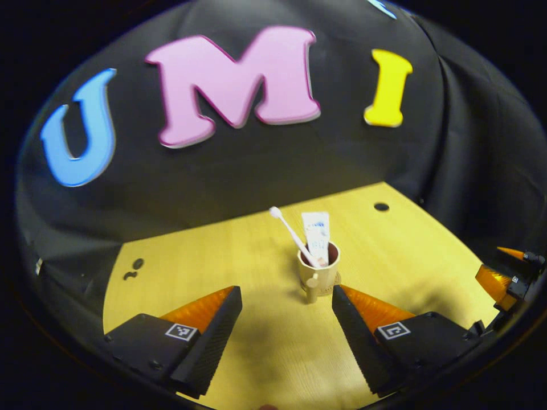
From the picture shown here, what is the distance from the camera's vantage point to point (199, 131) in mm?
331

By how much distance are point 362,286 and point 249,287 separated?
0.251 meters

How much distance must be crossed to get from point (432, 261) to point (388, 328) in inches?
17.70

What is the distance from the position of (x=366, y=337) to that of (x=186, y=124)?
1.403 feet

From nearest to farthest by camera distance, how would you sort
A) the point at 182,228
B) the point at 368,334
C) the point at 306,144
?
the point at 368,334 < the point at 306,144 < the point at 182,228

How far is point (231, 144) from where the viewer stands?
1.245ft

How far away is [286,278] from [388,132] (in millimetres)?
556

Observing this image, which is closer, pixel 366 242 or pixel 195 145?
pixel 195 145

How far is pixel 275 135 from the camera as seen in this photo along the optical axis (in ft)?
1.280

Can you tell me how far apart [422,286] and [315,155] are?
46.2 cm

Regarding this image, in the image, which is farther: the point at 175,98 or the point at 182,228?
the point at 182,228

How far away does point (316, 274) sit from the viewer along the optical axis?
275mm

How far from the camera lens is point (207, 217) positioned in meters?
0.536

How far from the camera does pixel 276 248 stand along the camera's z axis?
18.14 inches

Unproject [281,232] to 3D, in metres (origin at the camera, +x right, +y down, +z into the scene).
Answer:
(0.023, 0.088, 0.513)

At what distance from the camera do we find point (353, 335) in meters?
0.073

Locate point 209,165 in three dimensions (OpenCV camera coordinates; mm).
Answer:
(-151, -105, 404)

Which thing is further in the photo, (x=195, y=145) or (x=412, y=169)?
(x=412, y=169)

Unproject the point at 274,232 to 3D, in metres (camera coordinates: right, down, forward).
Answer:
(0.002, 0.088, 0.516)

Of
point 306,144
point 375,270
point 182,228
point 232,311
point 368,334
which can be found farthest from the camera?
point 182,228

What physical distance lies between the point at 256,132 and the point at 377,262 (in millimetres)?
444

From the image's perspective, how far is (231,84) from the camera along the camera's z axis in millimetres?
273

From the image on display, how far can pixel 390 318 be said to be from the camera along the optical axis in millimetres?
69
